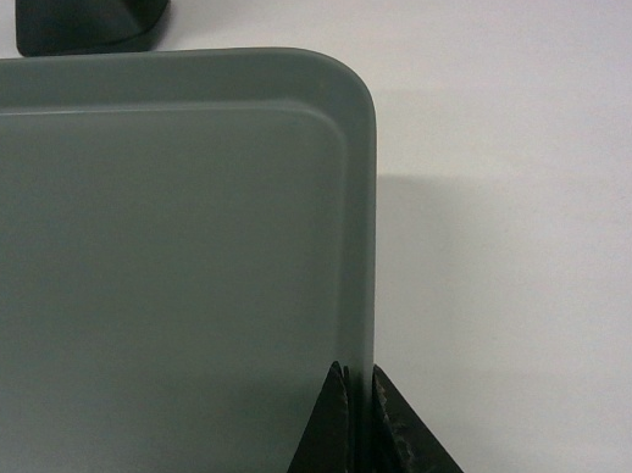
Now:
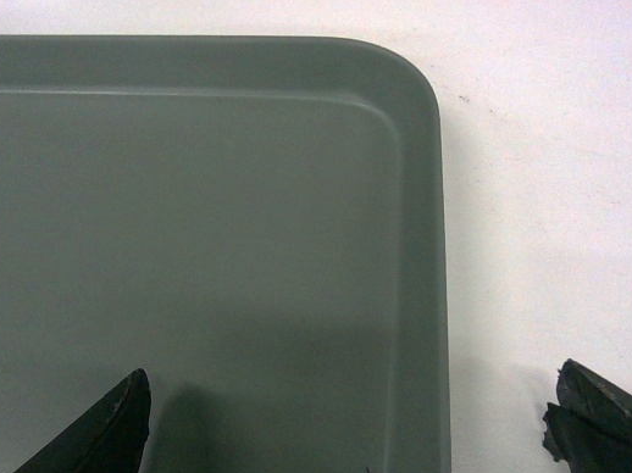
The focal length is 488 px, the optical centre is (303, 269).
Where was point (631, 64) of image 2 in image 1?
[473, 122]
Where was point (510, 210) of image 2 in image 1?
[380, 224]
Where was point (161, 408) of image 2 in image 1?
moved
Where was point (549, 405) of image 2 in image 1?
on the gripper
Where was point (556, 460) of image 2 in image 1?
moved
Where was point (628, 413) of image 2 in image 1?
on the gripper
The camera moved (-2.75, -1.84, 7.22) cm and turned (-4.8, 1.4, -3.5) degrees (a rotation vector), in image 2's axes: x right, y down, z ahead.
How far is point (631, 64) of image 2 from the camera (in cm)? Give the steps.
Match in image 1: (473, 122)
Lens distortion: small
Corrected for the turn = (473, 122) rotated by (4.8, -1.4, 3.5) degrees = (474, 88)
Shift in x = 474 - 631 = -157 px
Pixels from centre = 474 - 303 = 171 px
Depth = (focal length × move right - pixels from centre × move ahead) / shift = (488 × (-2.75) - 171 × 7.22) / (-157) = (-1342 - 1234.62) / (-157) = -2576.62 / (-157) = 16.4 cm
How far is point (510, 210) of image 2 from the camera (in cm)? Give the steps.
Match in image 1: (380, 224)
Lens distortion: small
Corrected for the turn = (380, 224) rotated by (4.8, -1.4, 3.5) degrees = (372, 187)
Shift in x = 372 - 510 = -138 px
Pixels from centre = 372 - 303 = 69 px
Depth = (focal length × move right - pixels from centre × move ahead) / shift = (488 × (-2.75) - 69 × 7.22) / (-138) = (-1342 - 498.18) / (-138) = -1840.18 / (-138) = 13.3 cm
